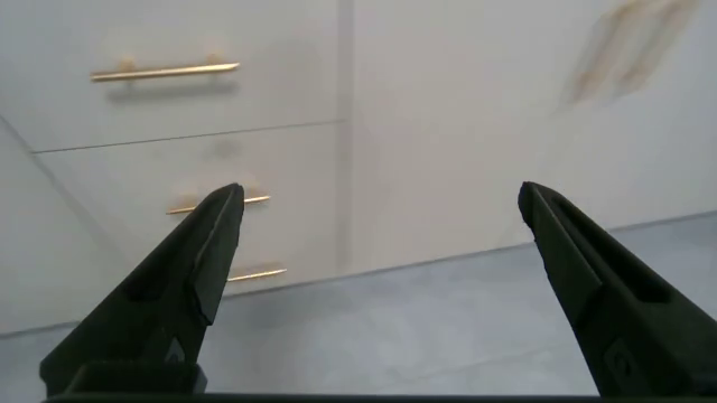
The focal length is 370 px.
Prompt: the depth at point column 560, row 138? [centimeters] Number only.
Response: 72.4

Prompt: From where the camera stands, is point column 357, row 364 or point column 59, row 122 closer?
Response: point column 59, row 122

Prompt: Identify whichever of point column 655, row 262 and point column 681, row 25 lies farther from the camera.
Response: point column 655, row 262

